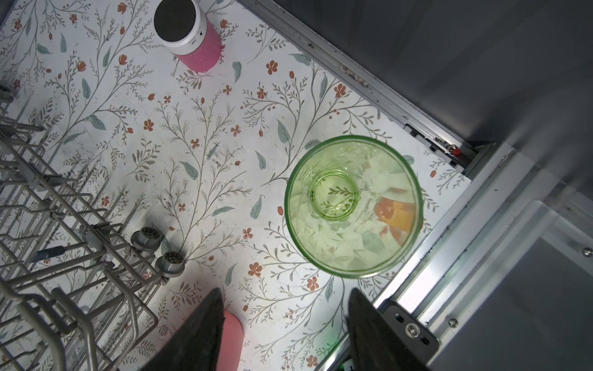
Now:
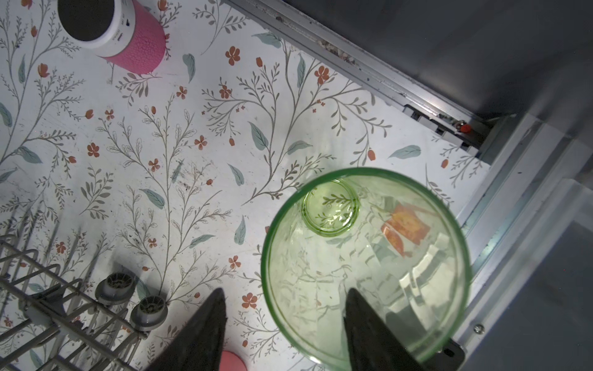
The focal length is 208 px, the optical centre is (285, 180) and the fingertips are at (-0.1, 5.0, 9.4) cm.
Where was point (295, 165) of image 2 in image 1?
[309, 159]
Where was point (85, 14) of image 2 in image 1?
[172, 22]
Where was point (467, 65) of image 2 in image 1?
[456, 98]
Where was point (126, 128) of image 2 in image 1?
[178, 111]
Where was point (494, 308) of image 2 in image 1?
[468, 306]
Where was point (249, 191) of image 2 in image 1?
[269, 175]
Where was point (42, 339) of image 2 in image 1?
[95, 256]
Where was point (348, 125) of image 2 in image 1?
[356, 132]
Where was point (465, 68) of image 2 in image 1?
[455, 100]
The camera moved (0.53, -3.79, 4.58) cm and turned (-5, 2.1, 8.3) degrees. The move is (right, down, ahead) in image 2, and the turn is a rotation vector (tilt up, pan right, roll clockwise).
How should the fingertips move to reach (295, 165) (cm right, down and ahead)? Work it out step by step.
Same point in image 1: (309, 159)
Lens distortion: small
With the camera's turn undone = (309, 159) rotated by (5, -2.1, -8.3) degrees = (297, 138)
Shift in y = 138 − 165 = -27 px
Pixels from centre = 138 − 180 = -42 px
Depth = (focal length × move down − pixels from centre × move ahead) ÷ shift = (208 × (-3.79) − (-42) × 4.58) ÷ (-27) = (-788.32 − (-192.36)) ÷ (-27) = -595.96 ÷ (-27) = 22.1 cm
Right of the camera = (x − centre x) × depth ÷ focal length = (295 − 285) × 22.1 ÷ 208 = 1.1 cm
Down from the camera = (y − centre y) × depth ÷ focal length = (165 − 180) × 22.1 ÷ 208 = -1.6 cm
From the fingertips = (right, down, depth) − fingertips = (1.1, -1.6, 22.1) − (-0.1, 5.0, 9.4) = (1.2, -6.6, 12.7) cm
Would closing now pinch that exact spot? no
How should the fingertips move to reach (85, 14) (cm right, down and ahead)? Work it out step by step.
Same point in image 1: (172, 22)
Lens distortion: small, but non-square pixels can throw off triangulation
Depth by eye ≈ 17.6 cm
Right of the camera ≈ -17.0 cm
Down from the camera ≈ -13.2 cm
From the fingertips = (right, down, depth) − fingertips = (-17.0, -13.2, 17.6) − (-0.1, 5.0, 9.4) = (-16.9, -18.2, 8.2) cm
Would closing now pinch that exact spot? no
